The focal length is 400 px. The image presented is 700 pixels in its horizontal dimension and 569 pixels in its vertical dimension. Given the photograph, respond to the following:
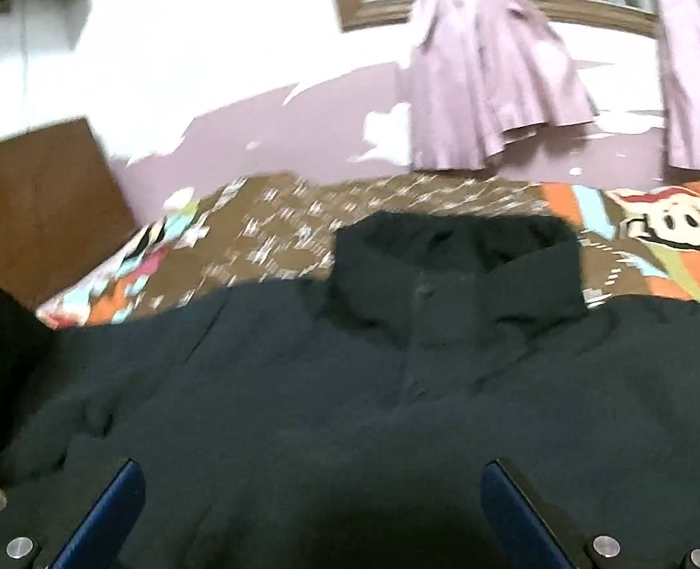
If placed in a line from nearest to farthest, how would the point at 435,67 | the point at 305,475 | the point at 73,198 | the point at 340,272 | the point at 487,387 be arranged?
the point at 305,475, the point at 487,387, the point at 340,272, the point at 435,67, the point at 73,198

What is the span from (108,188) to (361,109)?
841 millimetres

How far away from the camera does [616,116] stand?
2.747 feet

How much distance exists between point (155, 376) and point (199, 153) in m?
1.026

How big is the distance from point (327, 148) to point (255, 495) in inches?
39.79

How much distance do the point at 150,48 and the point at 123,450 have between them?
1.248 meters

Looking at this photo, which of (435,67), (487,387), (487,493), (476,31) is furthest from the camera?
(435,67)

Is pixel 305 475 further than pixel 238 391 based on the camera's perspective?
No

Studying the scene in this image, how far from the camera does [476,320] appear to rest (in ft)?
1.089

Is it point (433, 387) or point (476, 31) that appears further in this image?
point (476, 31)

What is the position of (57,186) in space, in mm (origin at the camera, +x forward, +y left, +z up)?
(917, 838, 328)

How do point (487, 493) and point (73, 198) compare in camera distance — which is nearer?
point (487, 493)

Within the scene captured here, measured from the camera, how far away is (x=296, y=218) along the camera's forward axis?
0.758m

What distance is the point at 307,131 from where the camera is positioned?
1.063m

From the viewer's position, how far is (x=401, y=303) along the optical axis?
347mm

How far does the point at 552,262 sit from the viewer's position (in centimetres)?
30.5

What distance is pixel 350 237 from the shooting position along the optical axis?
357mm

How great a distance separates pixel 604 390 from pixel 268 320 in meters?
0.281

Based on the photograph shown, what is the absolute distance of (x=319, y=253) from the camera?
1.777 ft

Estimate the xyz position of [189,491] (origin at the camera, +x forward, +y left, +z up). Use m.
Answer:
(0.202, 0.096, -0.122)

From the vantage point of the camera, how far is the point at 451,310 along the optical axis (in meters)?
0.341

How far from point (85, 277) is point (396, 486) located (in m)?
1.154

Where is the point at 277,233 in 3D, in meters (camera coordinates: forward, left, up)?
(0.724, 0.132, 0.095)
